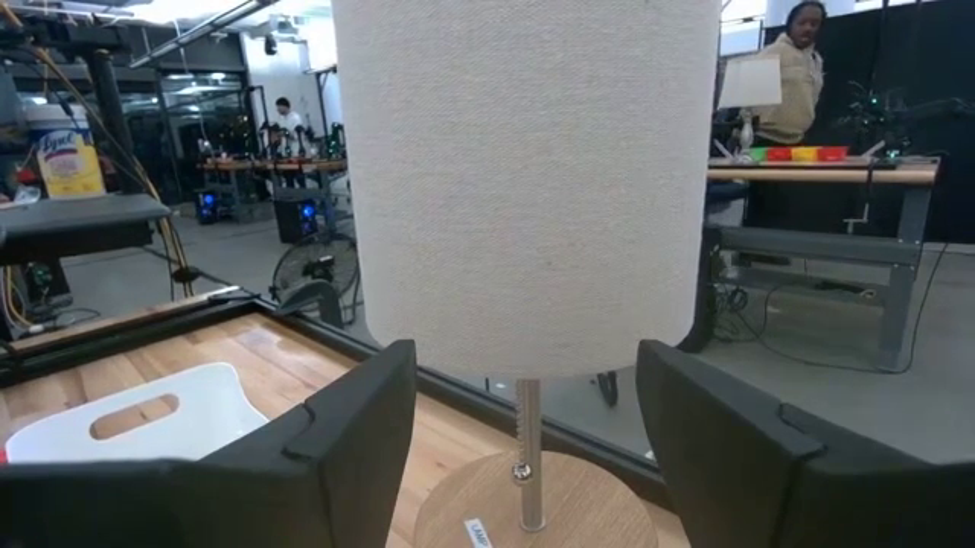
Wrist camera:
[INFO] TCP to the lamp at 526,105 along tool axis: 8.5cm.
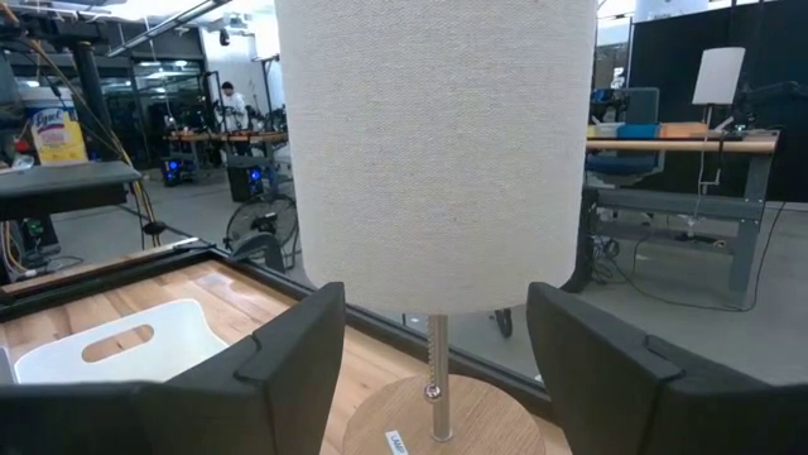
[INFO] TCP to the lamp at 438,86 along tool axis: 8.6cm.
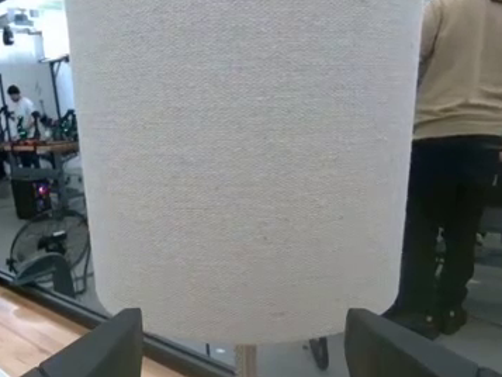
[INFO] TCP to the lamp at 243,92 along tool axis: 8.6cm.
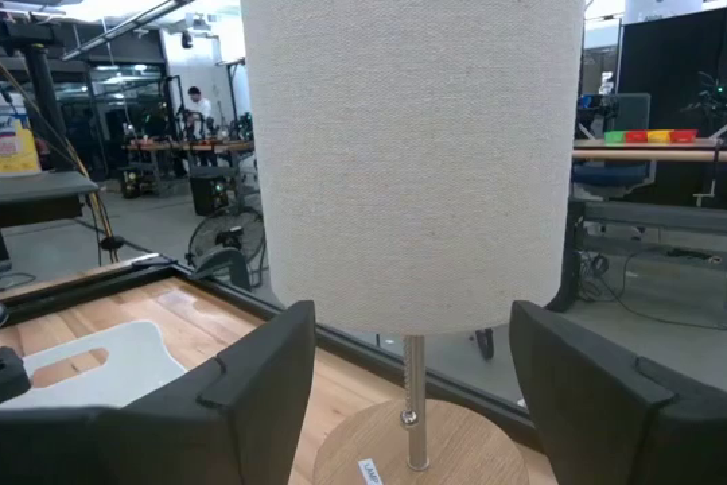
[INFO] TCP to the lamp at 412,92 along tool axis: 8.6cm.
